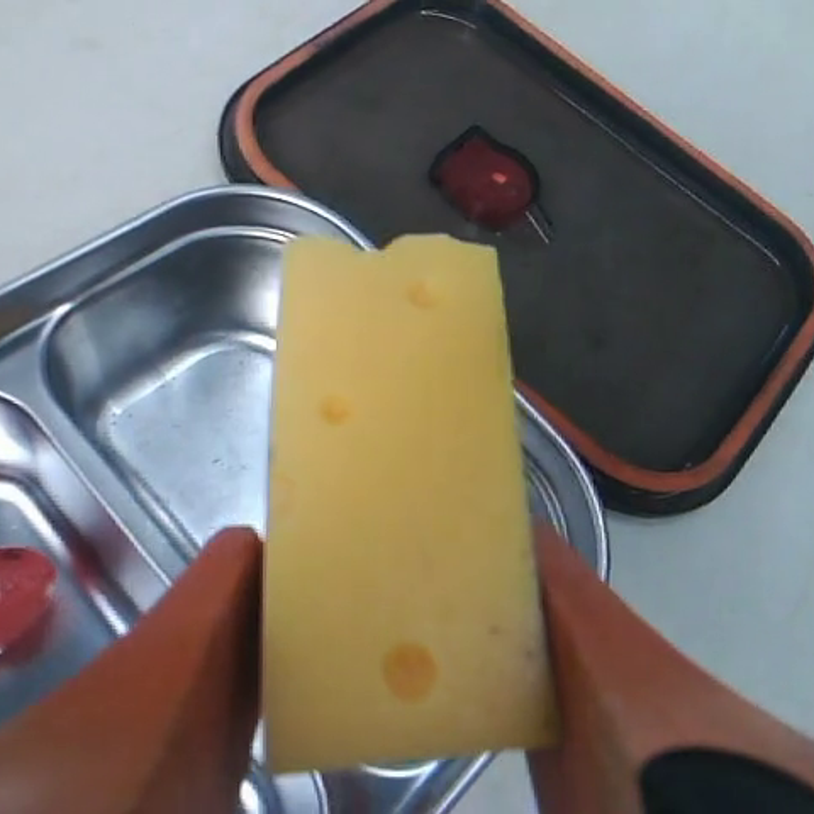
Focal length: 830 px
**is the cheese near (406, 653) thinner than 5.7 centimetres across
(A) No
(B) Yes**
(B)

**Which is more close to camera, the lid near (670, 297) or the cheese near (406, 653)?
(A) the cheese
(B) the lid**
(A)

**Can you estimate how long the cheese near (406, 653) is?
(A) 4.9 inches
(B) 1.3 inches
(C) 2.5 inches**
(C)

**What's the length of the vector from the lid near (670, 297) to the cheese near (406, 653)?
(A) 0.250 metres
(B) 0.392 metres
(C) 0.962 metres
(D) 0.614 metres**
(A)

